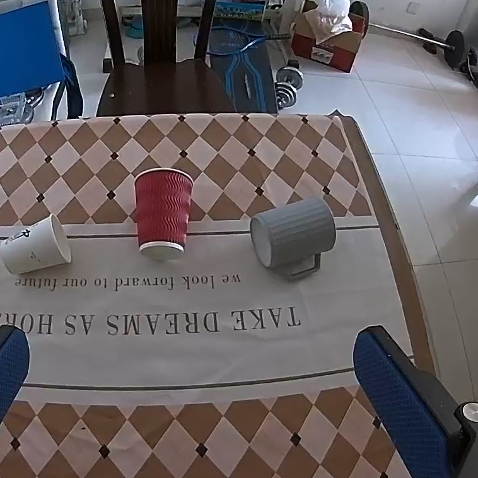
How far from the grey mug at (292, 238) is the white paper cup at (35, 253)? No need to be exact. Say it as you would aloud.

three hundred forty-eight millimetres

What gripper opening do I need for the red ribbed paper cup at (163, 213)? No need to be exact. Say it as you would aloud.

seventy-seven millimetres

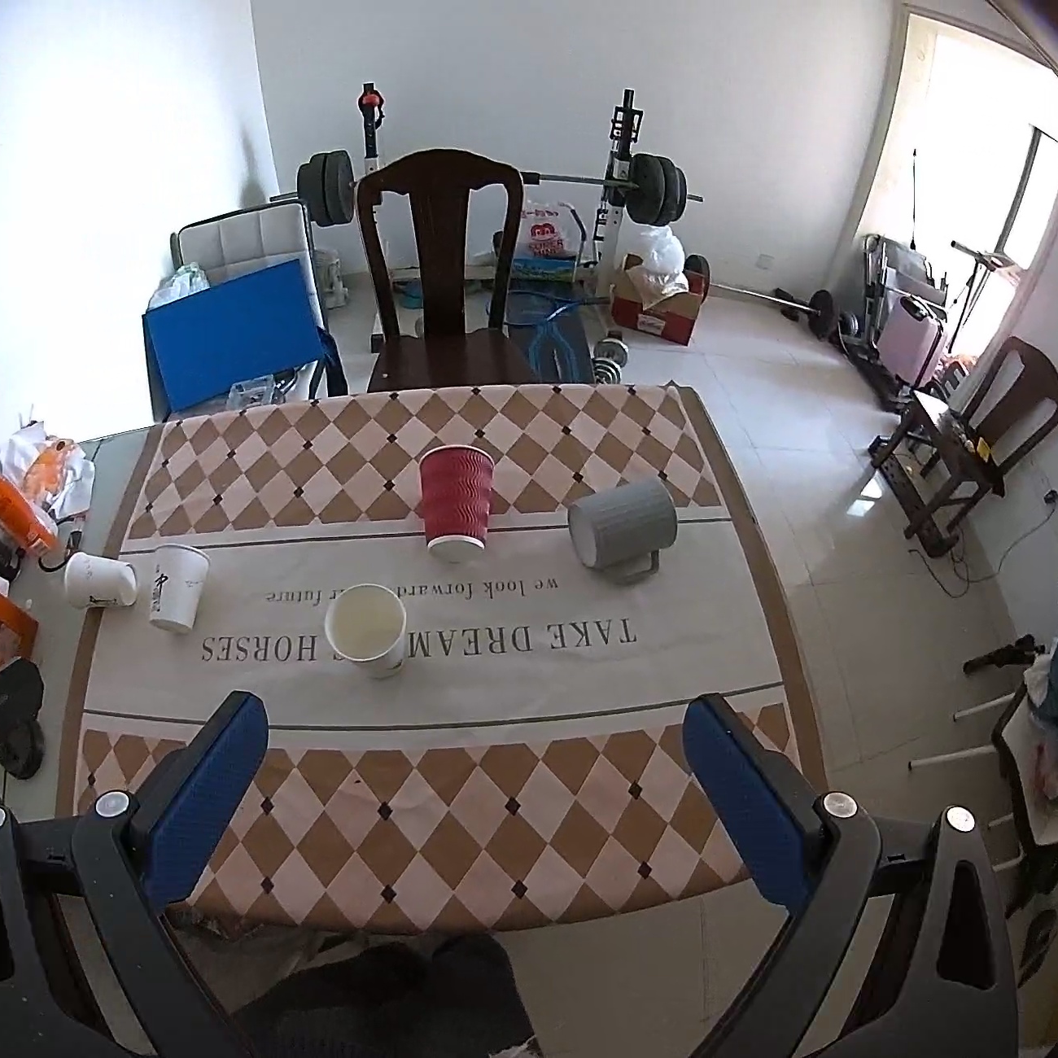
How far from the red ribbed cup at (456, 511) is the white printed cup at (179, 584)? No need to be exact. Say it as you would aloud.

three hundred twenty-two millimetres

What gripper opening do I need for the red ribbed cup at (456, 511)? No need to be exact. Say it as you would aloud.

seventy-seven millimetres

